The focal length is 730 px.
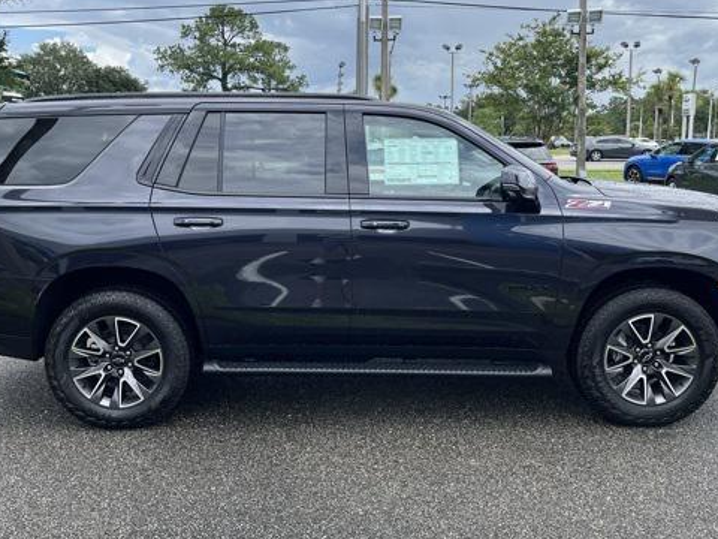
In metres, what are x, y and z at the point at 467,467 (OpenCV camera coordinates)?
(0.54, 0.99, 3.72)

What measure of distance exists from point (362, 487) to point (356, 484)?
0.04m

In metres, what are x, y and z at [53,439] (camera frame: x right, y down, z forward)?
(-1.69, 0.93, 4.03)

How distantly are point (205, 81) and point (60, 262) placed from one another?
181ft

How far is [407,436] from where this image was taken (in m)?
4.09

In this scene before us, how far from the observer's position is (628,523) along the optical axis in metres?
3.20

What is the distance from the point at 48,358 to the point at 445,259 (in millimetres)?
2265

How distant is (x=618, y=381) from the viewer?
4.18 m

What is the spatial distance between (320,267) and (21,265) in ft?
5.41

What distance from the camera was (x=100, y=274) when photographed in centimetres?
412

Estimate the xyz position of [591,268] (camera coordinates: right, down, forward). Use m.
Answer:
(1.27, -0.01, 4.01)

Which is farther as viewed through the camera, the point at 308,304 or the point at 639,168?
the point at 639,168

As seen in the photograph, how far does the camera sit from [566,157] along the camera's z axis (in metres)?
39.8

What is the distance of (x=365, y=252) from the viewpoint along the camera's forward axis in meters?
3.97

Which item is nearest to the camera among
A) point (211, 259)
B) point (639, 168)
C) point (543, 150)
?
point (211, 259)

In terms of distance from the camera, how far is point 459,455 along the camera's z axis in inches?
152

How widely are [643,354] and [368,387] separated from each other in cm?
174

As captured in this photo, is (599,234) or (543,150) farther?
(543,150)

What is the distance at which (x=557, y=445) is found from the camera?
4.00 m

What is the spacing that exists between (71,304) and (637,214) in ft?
10.6

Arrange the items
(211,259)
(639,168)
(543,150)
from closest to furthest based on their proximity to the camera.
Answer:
(211,259), (543,150), (639,168)

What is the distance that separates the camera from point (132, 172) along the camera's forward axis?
4061mm

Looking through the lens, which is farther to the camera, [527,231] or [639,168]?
[639,168]
